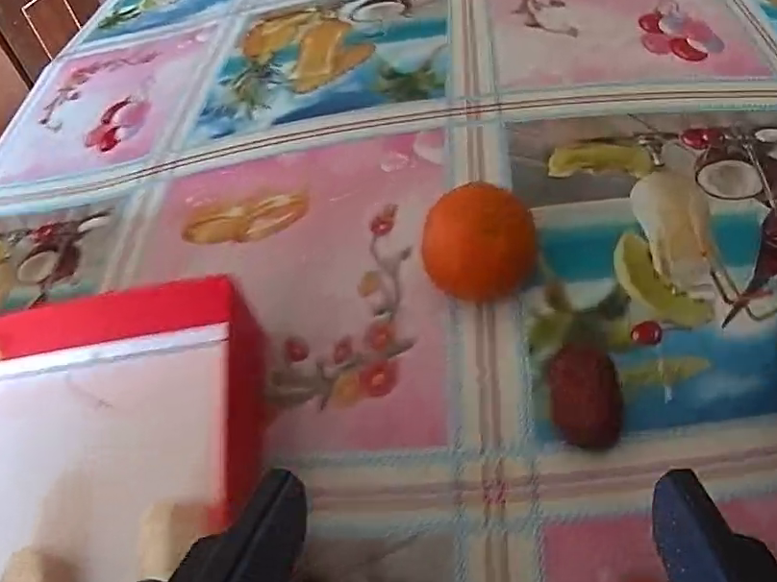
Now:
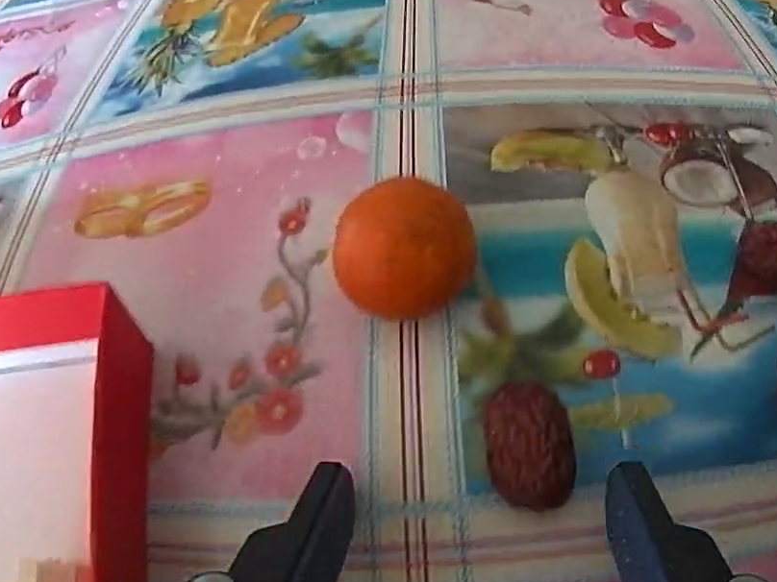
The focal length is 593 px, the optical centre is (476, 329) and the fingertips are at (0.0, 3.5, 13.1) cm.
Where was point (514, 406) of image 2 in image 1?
[573, 369]
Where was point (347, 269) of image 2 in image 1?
[431, 262]
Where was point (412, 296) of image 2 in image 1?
[486, 283]
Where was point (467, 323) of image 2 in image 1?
[534, 302]
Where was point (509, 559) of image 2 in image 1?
[571, 493]
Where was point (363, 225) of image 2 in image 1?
[442, 225]
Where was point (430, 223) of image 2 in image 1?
[499, 222]
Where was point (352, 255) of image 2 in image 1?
[434, 251]
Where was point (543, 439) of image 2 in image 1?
[598, 395]
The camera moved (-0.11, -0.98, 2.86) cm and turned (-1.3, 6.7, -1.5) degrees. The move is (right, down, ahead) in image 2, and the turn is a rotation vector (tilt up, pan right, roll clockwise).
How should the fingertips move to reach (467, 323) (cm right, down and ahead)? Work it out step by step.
Match in image 1: (534, 302)
Lens distortion: small
Without the rotation = (534, 302) rotated by (1.3, -6.7, 1.5) degrees = (465, 289)
Disparity in y = 289 - 323 = -34 px
Pixels from centre = 289 - 329 = -40 px
Depth = (focal length * move down - pixels from centre * move ahead) / disparity = (593 * (-0.98) - (-40) * 2.86) / (-34) = (-581.14 - (-114.4)) / (-34) = -466.74 / (-34) = 13.7 cm
Right of the camera = (x - centre x) * depth / focal length = (467 - 476) * 13.7 / 593 = -0.2 cm
Down from the camera = (y - centre y) * depth / focal length = (323 - 329) * 13.7 / 593 = -0.1 cm
Offset = (right, down, depth) - fingertips = (-0.2, -0.1, 13.7) - (0.0, 3.5, 13.1) = (-0.2, -3.6, 0.6) cm
Would closing now pinch that exact spot? no
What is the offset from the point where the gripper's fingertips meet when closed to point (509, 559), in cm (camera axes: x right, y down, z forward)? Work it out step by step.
Match in image 1: (571, 493)
Lens distortion: small
Without the rotation = (571, 493) rotated by (1.3, -6.7, 1.5) degrees = (496, 478)
Disparity in y = 478 - 559 = -81 px
Pixels from centre = 478 - 329 = 149 px
Depth = (focal length * move down - pixels from centre * move ahead) / disparity = (593 * (-0.98) - 149 * 2.86) / (-81) = (-581.14 - 426.14) / (-81) = -1007.28 / (-81) = 12.4 cm
Right of the camera: about 0.7 cm
Down from the camera: about 5.1 cm
Offset = (right, down, depth) - fingertips = (0.7, 5.1, 12.4) - (0.0, 3.5, 13.1) = (0.7, 1.6, -0.7) cm
Would closing now pinch that exact spot? maybe
